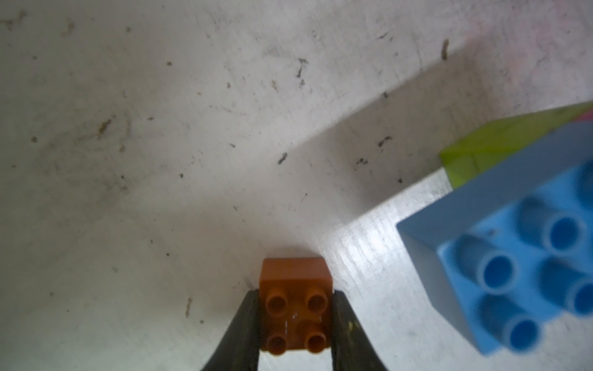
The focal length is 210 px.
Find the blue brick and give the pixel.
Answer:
[513, 257]

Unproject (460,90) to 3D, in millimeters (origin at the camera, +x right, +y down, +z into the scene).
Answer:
(81, -44, 101)

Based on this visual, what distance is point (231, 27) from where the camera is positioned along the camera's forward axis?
0.09 m

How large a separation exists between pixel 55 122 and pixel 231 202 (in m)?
0.09

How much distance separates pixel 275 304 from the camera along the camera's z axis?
8.5 cm

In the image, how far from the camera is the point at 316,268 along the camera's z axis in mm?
94

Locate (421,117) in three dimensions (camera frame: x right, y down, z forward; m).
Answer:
(0.062, -0.031, 0.102)

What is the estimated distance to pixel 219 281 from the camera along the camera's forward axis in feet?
0.34

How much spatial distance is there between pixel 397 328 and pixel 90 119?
0.18 meters

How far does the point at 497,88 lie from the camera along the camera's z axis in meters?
0.10

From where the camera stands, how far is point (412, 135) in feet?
0.34

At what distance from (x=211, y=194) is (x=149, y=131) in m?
0.04

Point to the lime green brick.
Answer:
(481, 151)

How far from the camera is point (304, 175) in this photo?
10.1cm

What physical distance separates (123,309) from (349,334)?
0.366 ft

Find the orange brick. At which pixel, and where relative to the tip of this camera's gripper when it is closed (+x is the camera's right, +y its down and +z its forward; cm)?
(293, 273), offset (-0.1, -1.5, -0.5)

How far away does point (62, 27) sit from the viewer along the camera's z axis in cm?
8.9
